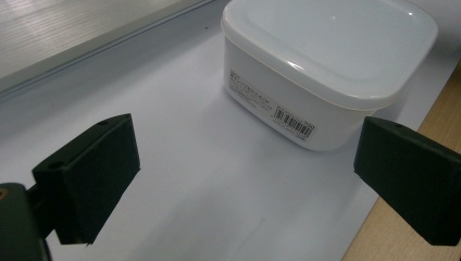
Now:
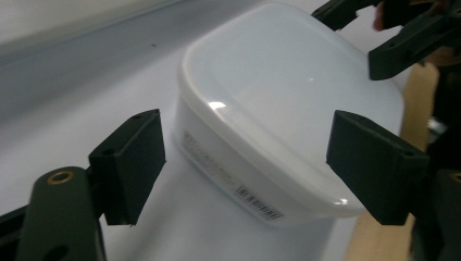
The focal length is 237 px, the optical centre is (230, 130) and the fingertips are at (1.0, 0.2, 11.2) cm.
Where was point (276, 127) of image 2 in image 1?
[302, 49]
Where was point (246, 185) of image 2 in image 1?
[280, 104]
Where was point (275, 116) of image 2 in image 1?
[302, 42]
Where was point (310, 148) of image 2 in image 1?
[336, 63]
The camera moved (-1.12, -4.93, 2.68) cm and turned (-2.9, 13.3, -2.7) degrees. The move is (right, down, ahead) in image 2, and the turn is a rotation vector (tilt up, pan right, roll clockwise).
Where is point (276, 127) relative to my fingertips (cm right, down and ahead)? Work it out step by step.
In image 1: (302, 49)
Lens distortion: small
Without the rotation = (302, 49) rotated by (2.9, -13.3, 2.7) degrees = (250, 41)
Disparity in y = 41 − 127 = -86 px
Pixels from centre = 41 − 130 = -89 px
Depth = (focal length × move down − pixels from centre × move ahead) / disparity = (237 × (-4.93) − (-89) × 2.68) / (-86) = (-1168.41 − (-238.52)) / (-86) = -929.89 / (-86) = 10.8 cm
Right of the camera = (x − centre x) × depth / focal length = (276 − 230) × 10.8 / 237 = 2.1 cm
Down from the camera = (y − centre y) × depth / focal length = (127 − 130) × 10.8 / 237 = -0.1 cm
From the fingertips = (right, down, depth) − fingertips = (2.1, -0.1, 10.8) − (1.0, 0.2, 11.2) = (1.1, -0.3, -0.4) cm
Would closing now pinch that exact spot? yes
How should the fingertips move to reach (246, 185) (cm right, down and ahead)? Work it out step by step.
In image 1: (280, 104)
Lens distortion: small
Without the rotation = (280, 104) rotated by (2.9, -13.3, 2.7) degrees = (226, 94)
Disparity in y = 94 − 185 = -91 px
Pixels from centre = 94 − 130 = -36 px
Depth = (focal length × move down − pixels from centre × move ahead) / disparity = (237 × (-4.93) − (-36) × 2.68) / (-91) = (-1168.41 − (-96.48)) / (-91) = -1071.93 / (-91) = 11.8 cm
Right of the camera = (x − centre x) × depth / focal length = (246 − 230) × 11.8 / 237 = 0.8 cm
Down from the camera = (y − centre y) × depth / focal length = (185 − 130) × 11.8 / 237 = 2.7 cm
From the fingertips = (right, down, depth) − fingertips = (0.8, 2.7, 11.8) − (1.0, 0.2, 11.2) = (-0.2, 2.5, 0.6) cm
Would closing now pinch that exact spot? no
